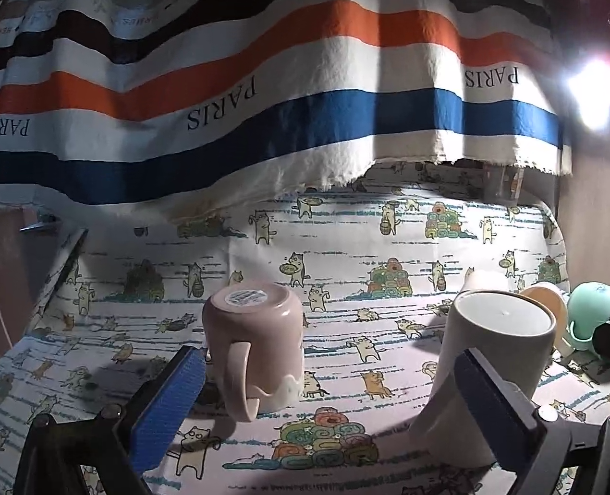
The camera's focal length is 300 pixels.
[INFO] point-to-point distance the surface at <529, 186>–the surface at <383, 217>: 40.6 centimetres.
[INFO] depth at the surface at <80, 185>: 32.6 centimetres.
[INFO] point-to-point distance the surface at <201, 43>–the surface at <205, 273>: 35.6 centimetres.
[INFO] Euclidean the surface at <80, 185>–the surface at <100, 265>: 14.3 centimetres.
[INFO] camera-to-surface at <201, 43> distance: 34.8 centimetres.
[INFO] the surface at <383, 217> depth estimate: 45.1 centimetres.
